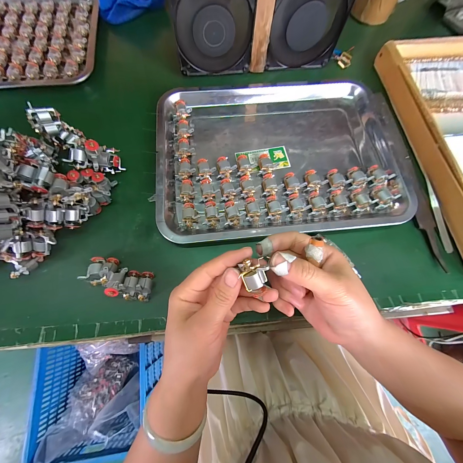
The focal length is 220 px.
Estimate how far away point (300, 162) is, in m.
0.314
